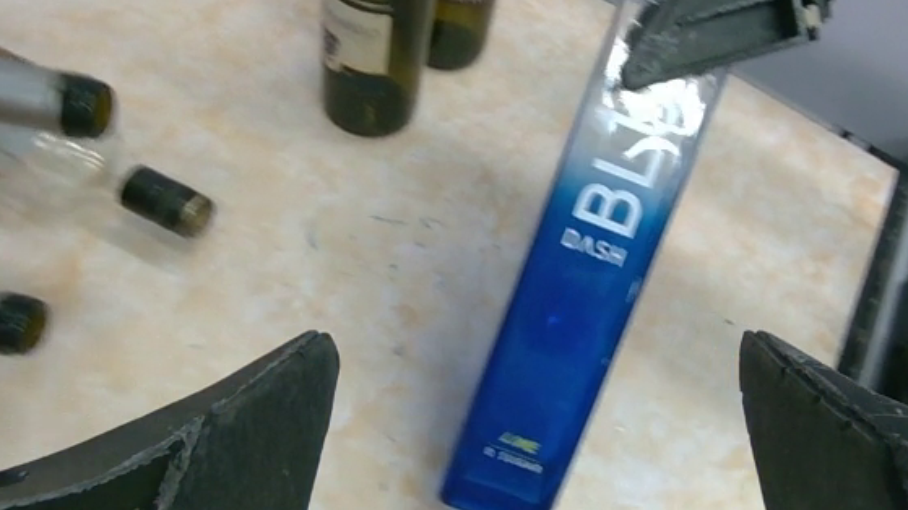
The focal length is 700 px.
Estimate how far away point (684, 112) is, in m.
0.33
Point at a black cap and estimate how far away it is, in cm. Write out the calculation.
Position in the image: (161, 198)
Endpoints: (124, 181), (208, 223)
Size in the image = √((208 - 124)² + (223 - 181)²) = 94 px
Real size ≈ 5.4 cm
Distance from the camera = focal length × real size / size in the image = 700 × 5.4 / 94 = 40.2 cm
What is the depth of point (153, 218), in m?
0.42
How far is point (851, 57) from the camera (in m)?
0.72
